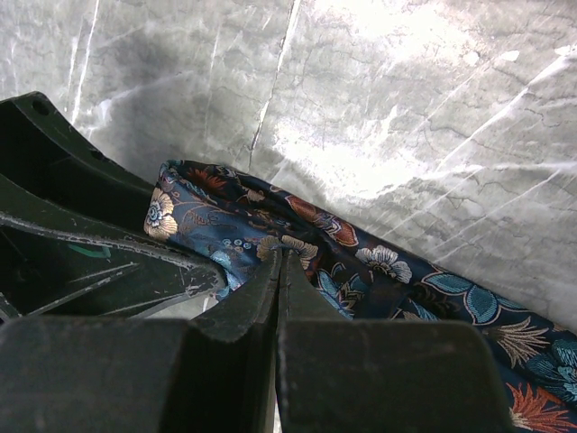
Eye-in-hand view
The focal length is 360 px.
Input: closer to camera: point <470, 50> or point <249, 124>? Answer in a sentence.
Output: Point <470, 50> is in front.
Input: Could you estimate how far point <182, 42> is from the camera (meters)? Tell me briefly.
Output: Around 0.173 m.
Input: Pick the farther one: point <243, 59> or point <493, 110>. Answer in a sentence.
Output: That would be point <243, 59>.
